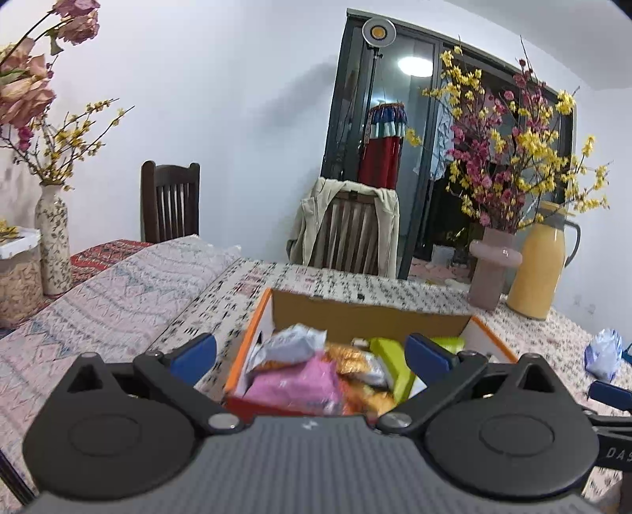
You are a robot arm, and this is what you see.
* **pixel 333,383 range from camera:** 0.9 feet.
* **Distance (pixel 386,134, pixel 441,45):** 4.2 feet.
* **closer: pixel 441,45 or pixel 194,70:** Pixel 194,70.
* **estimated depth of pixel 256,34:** 5.0 feet.
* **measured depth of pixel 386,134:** 4.7 feet.
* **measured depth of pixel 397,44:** 5.9 feet.
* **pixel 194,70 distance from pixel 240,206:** 3.4 feet.
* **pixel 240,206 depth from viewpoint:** 6.2 feet.
